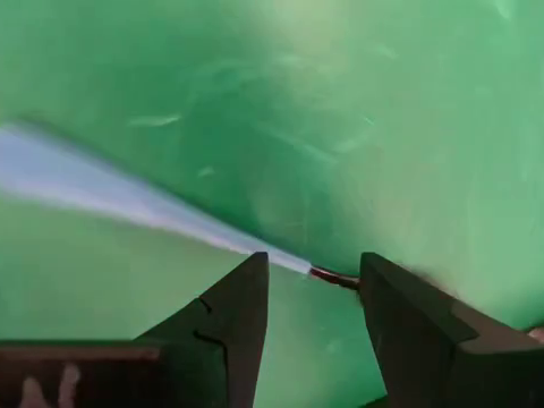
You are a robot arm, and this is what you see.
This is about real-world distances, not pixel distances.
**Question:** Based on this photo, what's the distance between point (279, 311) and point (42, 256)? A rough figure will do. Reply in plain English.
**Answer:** In the real scene, point (279, 311) and point (42, 256) are separated by 8 cm, point to point.

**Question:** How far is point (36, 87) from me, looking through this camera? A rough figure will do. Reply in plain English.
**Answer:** As far as I can tell, point (36, 87) is 9 cm from the camera.

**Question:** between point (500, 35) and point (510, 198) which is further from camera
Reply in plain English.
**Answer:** Checking point (500, 35) against point (510, 198), the farther from the camera turns out to be point (510, 198).

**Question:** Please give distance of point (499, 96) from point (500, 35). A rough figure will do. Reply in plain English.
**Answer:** Going straight from point (499, 96) to point (500, 35) covers 2 cm.

